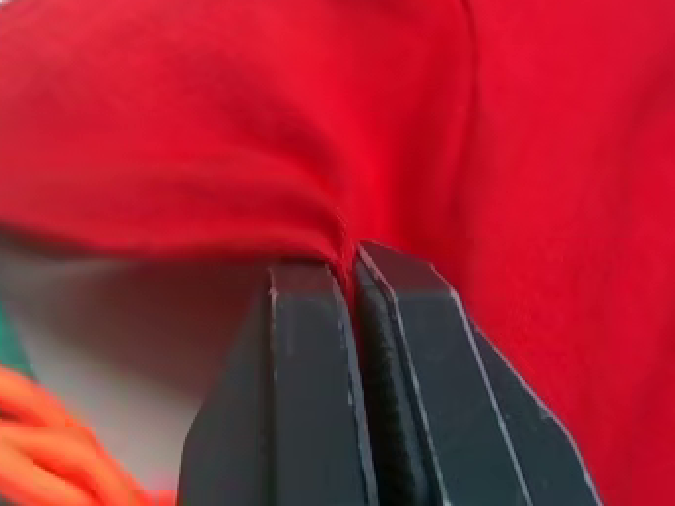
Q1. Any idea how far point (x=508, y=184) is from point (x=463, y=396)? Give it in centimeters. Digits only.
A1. 6.1

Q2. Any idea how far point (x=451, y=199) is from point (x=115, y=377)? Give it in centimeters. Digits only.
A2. 5.4

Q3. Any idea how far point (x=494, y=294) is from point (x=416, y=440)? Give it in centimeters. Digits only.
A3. 4.9

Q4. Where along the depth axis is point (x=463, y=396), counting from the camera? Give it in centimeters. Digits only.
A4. 6.6

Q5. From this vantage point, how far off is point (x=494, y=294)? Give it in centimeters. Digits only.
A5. 10.9

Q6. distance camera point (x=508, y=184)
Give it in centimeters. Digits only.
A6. 12.1

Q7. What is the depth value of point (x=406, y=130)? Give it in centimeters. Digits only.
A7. 12.2

